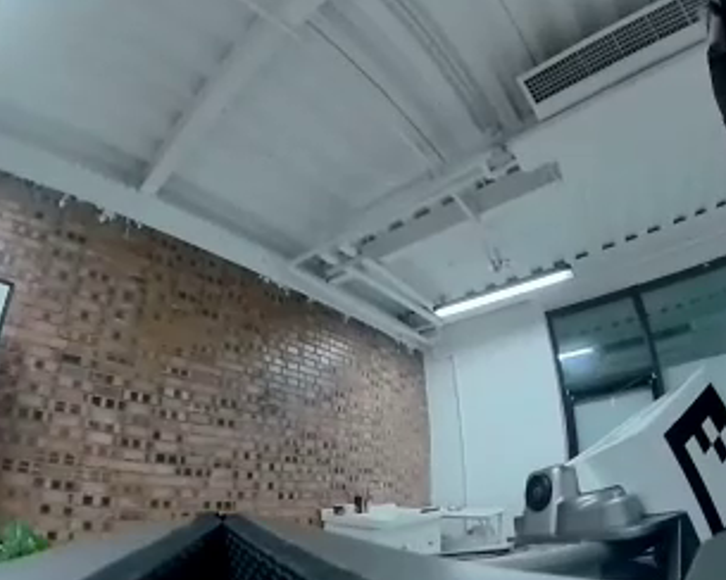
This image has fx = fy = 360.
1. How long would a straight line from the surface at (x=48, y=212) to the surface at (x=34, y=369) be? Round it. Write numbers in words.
ninety centimetres
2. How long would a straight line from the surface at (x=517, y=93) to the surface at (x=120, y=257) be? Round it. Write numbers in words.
two hundred forty-nine centimetres
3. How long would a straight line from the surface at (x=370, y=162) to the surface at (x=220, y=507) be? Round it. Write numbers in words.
two hundred thirty-four centimetres
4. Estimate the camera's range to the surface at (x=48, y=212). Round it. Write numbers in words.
one hundred forty-four centimetres
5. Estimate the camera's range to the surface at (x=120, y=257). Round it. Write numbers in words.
one hundred seventy-two centimetres
